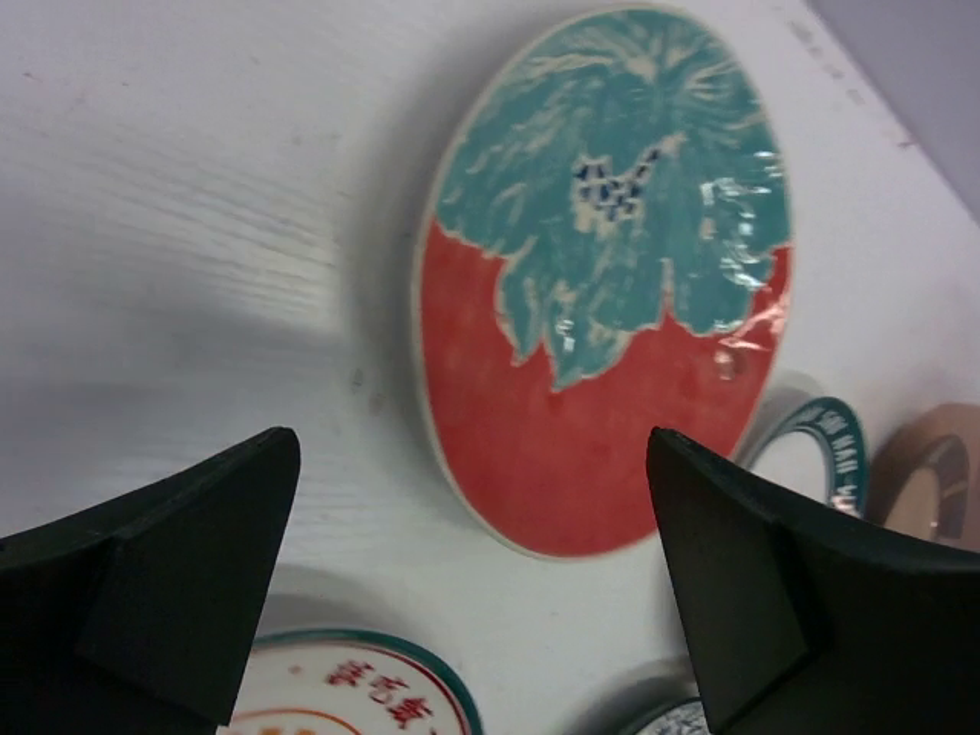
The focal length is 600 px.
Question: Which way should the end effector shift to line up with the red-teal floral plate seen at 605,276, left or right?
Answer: Right

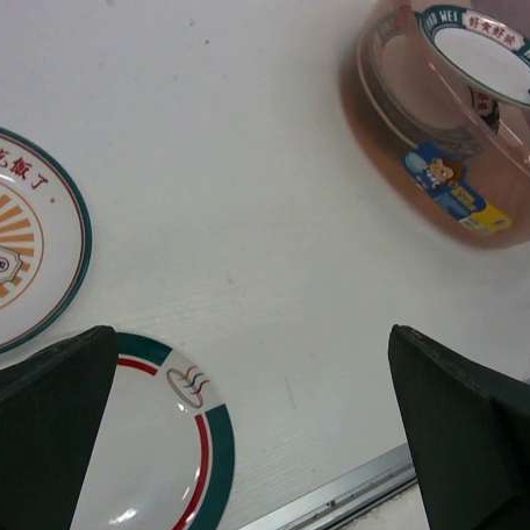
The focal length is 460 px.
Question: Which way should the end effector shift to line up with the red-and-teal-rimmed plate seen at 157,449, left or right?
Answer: Left

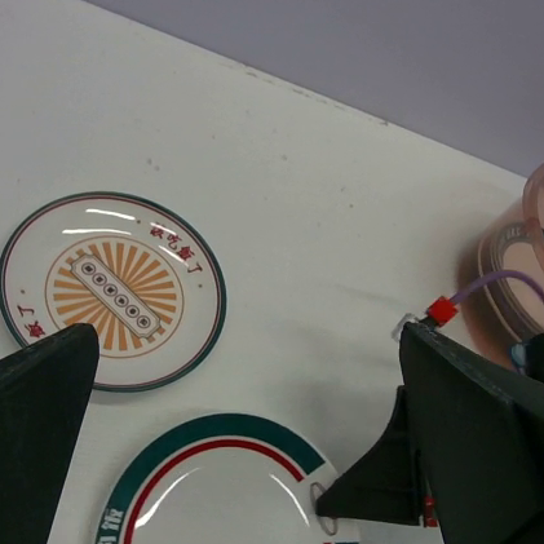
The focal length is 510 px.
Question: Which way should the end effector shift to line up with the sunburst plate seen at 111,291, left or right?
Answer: Left

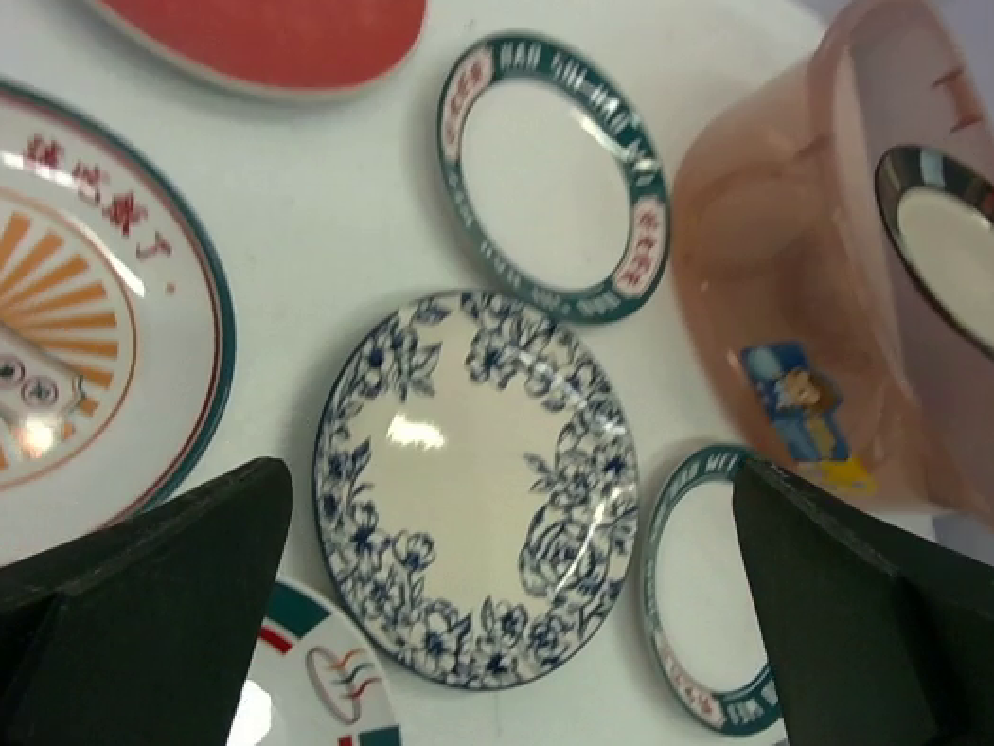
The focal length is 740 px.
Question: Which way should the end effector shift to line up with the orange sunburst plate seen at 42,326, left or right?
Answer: Left

